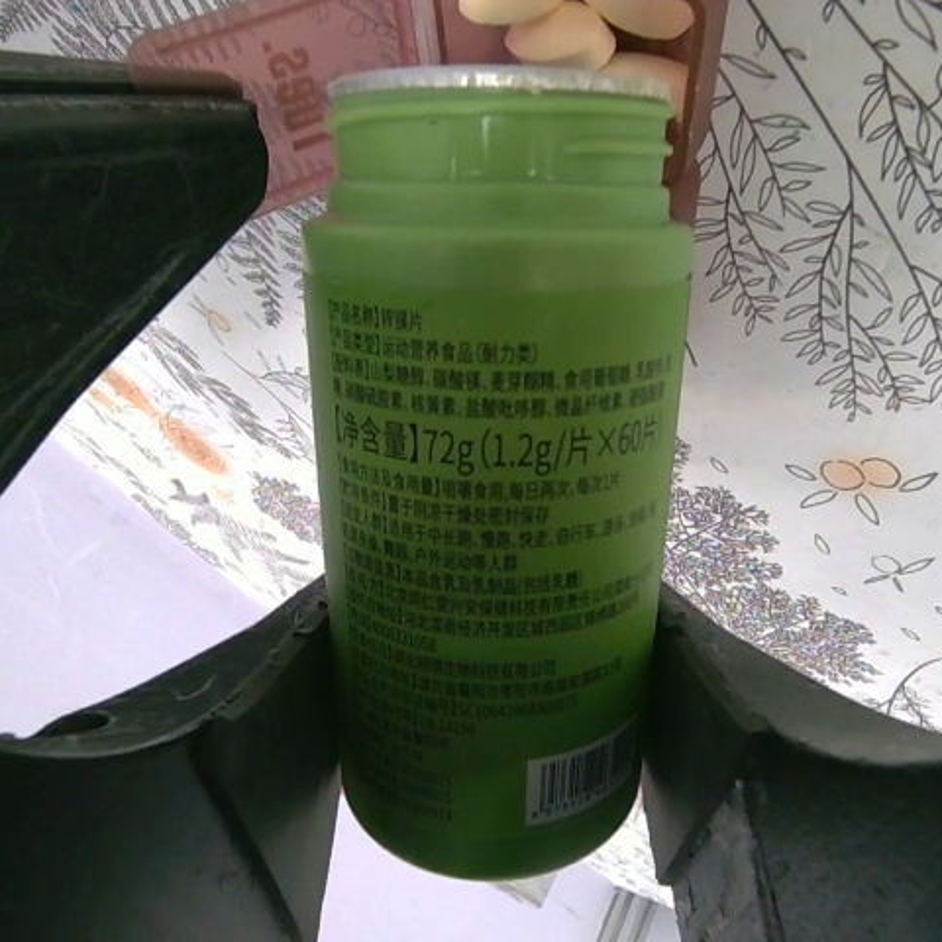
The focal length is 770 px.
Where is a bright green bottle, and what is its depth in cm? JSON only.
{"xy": [497, 452], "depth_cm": 8.5}
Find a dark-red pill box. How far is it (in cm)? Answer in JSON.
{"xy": [265, 50], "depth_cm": 9.9}
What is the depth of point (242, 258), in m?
0.217
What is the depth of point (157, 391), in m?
0.330
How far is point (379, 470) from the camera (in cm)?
9.0
